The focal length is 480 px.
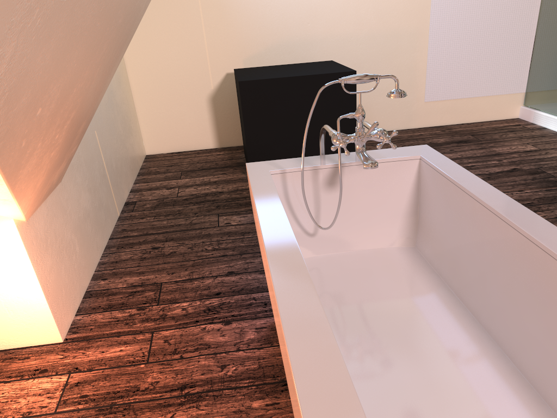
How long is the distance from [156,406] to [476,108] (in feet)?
14.7

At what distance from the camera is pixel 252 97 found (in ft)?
11.7

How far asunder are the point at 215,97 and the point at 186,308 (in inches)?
112

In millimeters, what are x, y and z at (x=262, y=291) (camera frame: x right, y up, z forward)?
(-76, -309, 2360)

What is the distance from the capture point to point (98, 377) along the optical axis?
74.5 inches

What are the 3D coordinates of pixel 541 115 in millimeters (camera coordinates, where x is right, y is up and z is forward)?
(2566, 1098, 4703)

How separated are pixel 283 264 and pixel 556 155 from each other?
3.54 meters

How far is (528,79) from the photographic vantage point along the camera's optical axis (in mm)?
4882

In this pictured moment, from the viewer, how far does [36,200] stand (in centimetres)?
187

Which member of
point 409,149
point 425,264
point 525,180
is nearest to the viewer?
point 425,264

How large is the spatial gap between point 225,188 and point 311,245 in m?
1.83

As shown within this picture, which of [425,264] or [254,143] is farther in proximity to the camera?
[254,143]

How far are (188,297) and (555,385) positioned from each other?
1.61 metres

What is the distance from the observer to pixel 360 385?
53.2 inches

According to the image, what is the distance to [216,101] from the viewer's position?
15.2 ft

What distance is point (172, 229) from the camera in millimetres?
3097

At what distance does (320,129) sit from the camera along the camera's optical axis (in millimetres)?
3729

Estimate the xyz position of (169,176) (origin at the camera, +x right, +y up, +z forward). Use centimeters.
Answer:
(-92, 44, 411)

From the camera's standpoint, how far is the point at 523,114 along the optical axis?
5.00 m

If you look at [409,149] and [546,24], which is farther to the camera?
[546,24]

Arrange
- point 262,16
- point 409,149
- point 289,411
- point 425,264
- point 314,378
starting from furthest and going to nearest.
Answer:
point 262,16
point 409,149
point 425,264
point 289,411
point 314,378

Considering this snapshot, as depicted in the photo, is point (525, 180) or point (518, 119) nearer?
point (525, 180)

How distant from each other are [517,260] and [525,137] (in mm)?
3545
